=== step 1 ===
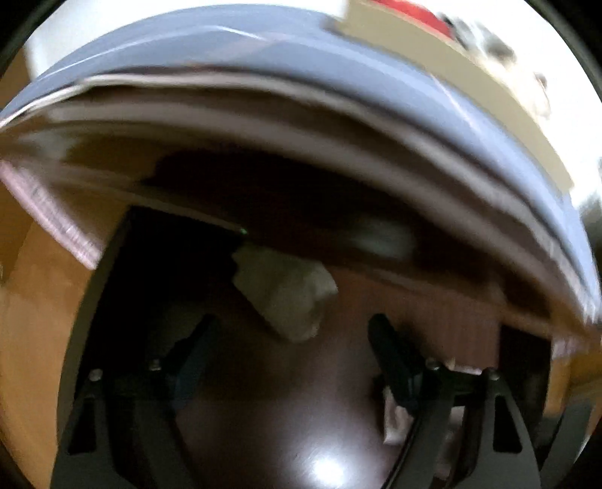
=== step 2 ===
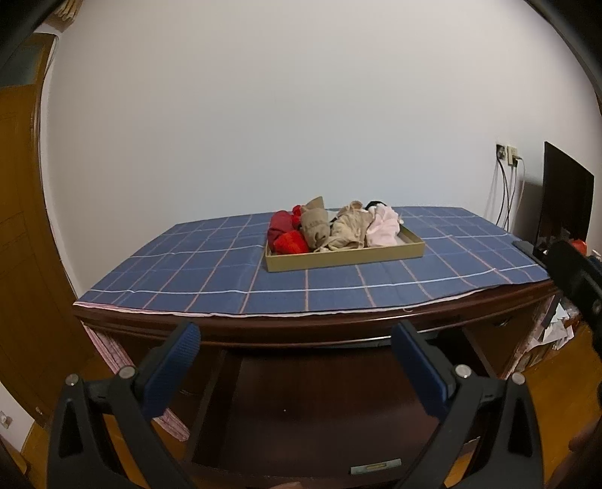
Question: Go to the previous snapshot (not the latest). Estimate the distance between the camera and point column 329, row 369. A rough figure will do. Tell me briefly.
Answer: 16 centimetres, roughly.

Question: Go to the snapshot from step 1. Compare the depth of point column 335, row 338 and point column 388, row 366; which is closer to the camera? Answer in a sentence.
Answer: Point column 388, row 366 is nearer the lens.

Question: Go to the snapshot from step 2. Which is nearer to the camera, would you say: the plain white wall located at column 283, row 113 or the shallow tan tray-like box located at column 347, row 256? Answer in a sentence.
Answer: The shallow tan tray-like box sits closer.

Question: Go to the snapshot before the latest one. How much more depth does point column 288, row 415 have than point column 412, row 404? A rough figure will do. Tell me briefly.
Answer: Close to 7 centimetres.

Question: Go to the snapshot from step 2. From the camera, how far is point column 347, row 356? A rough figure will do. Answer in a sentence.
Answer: It's 40 centimetres away.

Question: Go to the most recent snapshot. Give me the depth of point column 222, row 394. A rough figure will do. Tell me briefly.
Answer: Roughly 30 centimetres from the viewpoint.

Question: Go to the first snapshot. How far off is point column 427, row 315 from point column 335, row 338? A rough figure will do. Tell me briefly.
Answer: Roughly 11 centimetres.

